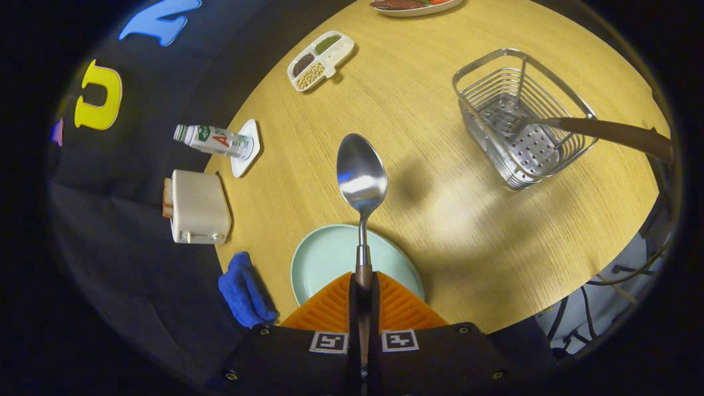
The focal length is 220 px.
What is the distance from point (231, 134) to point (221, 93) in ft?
0.720

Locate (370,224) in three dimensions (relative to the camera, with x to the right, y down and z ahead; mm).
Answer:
(21, 35, 245)

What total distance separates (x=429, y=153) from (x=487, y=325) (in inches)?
8.72

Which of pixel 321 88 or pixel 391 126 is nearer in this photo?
pixel 391 126

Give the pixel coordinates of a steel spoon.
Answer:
(361, 179)

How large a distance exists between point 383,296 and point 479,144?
0.169 m

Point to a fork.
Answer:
(611,132)

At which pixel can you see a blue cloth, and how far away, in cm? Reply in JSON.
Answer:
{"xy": [243, 291], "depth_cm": 34.4}

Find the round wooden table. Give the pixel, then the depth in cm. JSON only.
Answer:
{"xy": [466, 222], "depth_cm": 18.3}

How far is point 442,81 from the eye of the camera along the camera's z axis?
20.3 centimetres

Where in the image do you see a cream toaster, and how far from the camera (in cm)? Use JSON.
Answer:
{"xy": [198, 207], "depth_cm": 40.3}

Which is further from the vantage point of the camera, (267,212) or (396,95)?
(267,212)

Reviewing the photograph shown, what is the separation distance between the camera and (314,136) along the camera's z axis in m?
0.313

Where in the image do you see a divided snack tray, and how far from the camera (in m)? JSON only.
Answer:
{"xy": [321, 59], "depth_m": 0.318}

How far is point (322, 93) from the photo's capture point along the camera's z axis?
12.48 inches

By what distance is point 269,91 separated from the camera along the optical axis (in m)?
0.427

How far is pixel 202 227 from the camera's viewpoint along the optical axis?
1.324ft

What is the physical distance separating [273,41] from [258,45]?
3.8cm

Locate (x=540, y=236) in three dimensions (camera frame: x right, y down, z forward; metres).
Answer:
(0.169, 0.042, 0.136)

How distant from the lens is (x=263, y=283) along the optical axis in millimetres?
372

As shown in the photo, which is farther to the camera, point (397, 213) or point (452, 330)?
point (397, 213)

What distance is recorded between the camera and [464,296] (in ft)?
0.565

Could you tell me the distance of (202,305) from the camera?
0.435 meters
